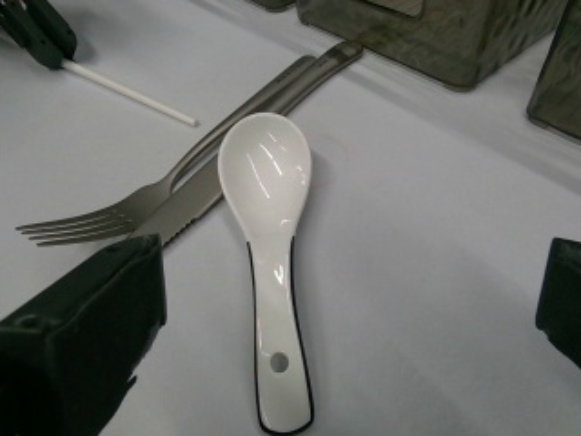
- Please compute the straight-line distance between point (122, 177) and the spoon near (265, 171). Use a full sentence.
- Between point (122, 177) and the spoon near (265, 171), the distance is 0.082 m.
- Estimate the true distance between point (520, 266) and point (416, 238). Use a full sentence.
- The estimated distance from point (416, 238) to point (520, 266) is 0.040 m.
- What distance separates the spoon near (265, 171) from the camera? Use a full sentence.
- The spoon near (265, 171) appears at a camera distance of 0.178 m.
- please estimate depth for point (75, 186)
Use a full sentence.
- From the viewpoint of this photo, point (75, 186) is 0.210 m away.
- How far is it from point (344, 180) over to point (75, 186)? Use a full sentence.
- Between point (344, 180) and point (75, 186), the distance is 0.139 m.
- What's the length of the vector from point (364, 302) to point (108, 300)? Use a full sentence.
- Measured point to point, point (364, 302) and point (108, 300) are 0.099 m apart.
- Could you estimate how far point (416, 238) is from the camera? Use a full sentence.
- From the lens, point (416, 238) is about 0.160 m away.
